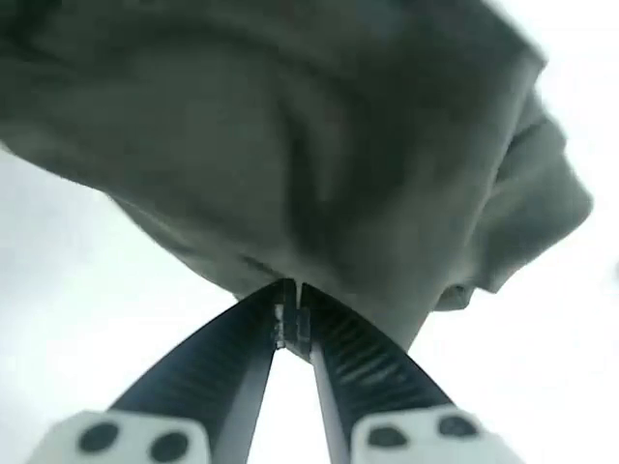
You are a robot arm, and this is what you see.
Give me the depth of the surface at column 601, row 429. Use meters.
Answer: 0.183 meters
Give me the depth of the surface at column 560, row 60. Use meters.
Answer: 0.124 meters
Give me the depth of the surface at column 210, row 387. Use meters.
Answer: 0.087 meters
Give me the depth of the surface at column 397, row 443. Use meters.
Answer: 0.072 meters
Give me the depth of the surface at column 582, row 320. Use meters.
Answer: 0.161 meters
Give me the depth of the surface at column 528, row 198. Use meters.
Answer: 0.134 meters
